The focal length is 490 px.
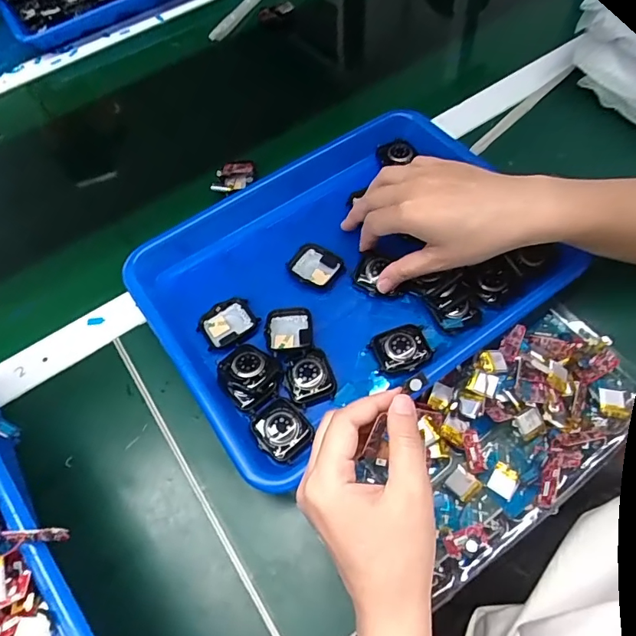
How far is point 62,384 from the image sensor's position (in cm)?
41.6

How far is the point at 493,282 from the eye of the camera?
40.0 centimetres

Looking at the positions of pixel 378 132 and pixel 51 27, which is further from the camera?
pixel 51 27

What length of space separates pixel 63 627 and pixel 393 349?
0.866 ft

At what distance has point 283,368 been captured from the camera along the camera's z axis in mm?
379

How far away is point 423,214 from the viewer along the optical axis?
1.150 feet

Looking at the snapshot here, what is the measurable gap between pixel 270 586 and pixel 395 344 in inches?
7.59

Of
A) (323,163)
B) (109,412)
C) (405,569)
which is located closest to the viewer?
(405,569)

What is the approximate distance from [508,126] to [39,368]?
20.05 inches

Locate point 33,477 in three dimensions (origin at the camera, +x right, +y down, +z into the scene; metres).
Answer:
(-0.219, 0.122, 0.373)

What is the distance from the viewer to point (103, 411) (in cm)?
39.8

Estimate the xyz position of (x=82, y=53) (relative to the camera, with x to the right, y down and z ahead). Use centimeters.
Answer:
(-31.2, -35.1, 64.3)

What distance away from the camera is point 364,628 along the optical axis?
0.839 ft

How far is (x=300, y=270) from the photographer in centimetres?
42.7

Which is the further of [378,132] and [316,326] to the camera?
[378,132]

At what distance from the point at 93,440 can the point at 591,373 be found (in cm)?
39.3

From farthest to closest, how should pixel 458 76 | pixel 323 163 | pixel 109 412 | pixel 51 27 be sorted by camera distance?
pixel 458 76, pixel 51 27, pixel 323 163, pixel 109 412

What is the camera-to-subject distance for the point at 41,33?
63.8cm

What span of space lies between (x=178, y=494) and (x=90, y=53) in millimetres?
595

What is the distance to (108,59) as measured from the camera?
668 mm

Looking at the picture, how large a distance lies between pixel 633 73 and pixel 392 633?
1.648ft

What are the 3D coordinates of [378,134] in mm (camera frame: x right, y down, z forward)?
(60, -180, 476)
